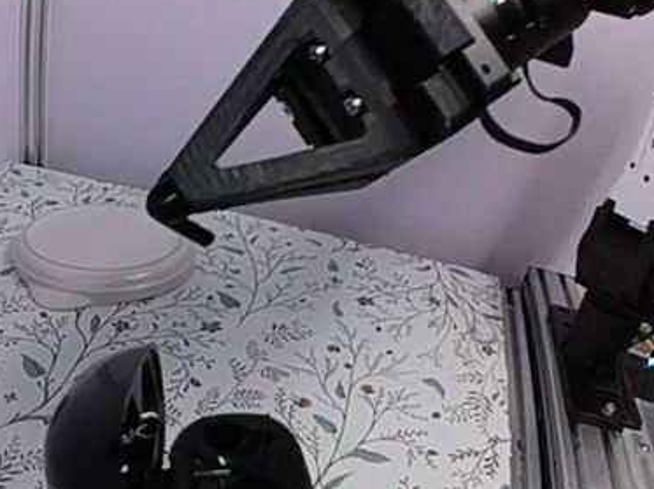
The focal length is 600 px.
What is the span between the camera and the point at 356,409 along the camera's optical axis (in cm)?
42.8

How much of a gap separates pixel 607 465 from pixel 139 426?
428 mm

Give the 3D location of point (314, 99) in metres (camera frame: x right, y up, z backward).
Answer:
(-0.004, 0.050, -0.204)

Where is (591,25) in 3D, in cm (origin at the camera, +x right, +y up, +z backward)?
(31.4, 25.0, -62.3)

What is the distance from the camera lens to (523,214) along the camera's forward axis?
2.365 feet

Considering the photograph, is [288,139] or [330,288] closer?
[330,288]

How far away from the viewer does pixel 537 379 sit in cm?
51.4

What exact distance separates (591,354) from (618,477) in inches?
5.39

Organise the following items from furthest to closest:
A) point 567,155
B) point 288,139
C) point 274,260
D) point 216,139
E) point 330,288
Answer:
point 288,139 > point 567,155 > point 274,260 > point 330,288 > point 216,139

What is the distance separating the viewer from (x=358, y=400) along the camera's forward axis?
436mm

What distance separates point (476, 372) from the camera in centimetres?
49.8

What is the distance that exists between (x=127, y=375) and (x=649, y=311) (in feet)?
1.590

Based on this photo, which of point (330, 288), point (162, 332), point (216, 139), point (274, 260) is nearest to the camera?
point (216, 139)

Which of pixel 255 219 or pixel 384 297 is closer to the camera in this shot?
pixel 384 297

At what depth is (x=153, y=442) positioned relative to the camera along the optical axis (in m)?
0.085

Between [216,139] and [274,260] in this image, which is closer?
[216,139]

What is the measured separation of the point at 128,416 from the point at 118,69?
0.783 metres

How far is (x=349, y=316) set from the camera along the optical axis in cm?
55.1

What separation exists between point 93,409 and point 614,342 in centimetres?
51.1

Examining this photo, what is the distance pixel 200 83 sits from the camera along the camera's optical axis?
29.57 inches

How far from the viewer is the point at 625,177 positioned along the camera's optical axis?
1.530ft

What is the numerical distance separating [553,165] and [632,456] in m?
0.381

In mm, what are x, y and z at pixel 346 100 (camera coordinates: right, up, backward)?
(7, 47, -192)
